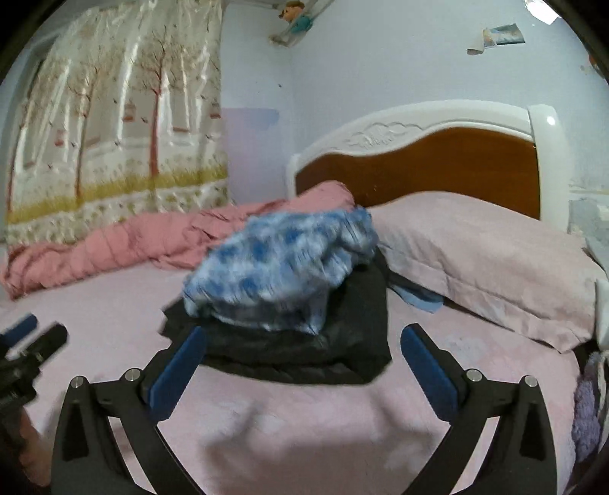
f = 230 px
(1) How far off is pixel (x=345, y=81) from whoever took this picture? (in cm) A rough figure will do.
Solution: It's 93 cm away.
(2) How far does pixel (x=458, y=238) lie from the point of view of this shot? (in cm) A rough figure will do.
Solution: The camera is 36 cm from pixel (x=458, y=238).
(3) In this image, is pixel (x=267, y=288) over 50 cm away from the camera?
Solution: no
